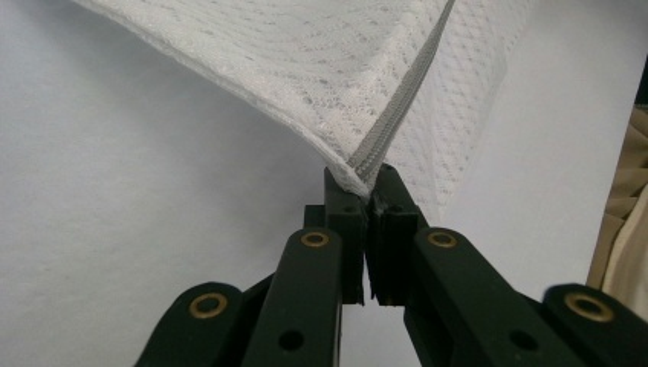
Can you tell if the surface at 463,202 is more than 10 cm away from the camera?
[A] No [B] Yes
[B] Yes
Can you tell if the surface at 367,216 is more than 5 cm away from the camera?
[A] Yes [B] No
[A] Yes
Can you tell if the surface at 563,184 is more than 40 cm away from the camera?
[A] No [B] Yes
[A] No
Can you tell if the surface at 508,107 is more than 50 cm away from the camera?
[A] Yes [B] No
[B] No
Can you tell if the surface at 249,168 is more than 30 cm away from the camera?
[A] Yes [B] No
[B] No
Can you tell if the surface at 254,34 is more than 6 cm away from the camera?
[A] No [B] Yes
[B] Yes
